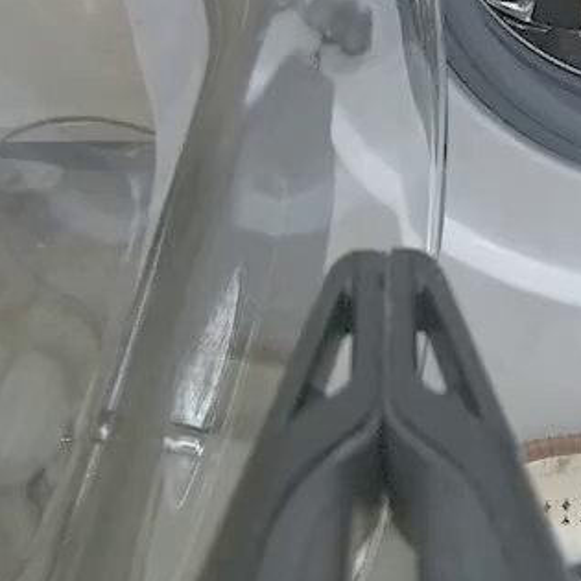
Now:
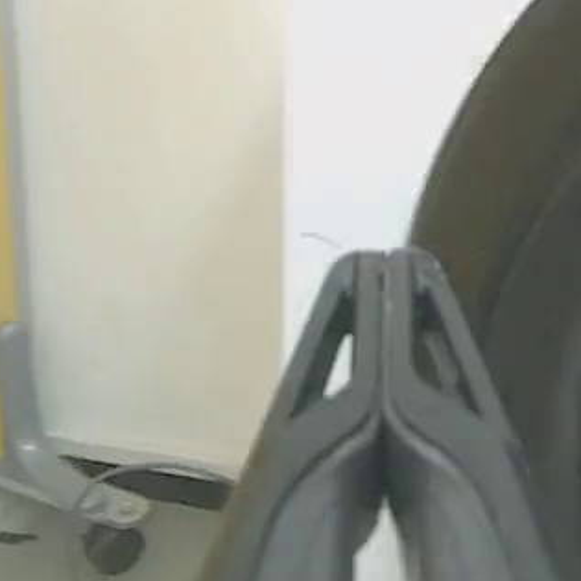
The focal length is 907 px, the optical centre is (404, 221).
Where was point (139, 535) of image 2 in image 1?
[63, 200]
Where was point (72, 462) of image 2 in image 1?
out of view
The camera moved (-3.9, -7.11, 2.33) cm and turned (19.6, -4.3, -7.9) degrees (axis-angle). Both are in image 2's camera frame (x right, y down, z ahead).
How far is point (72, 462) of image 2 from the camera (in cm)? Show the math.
In image 1: out of view, so can't triangulate
Estimated depth ~ 115.3 cm
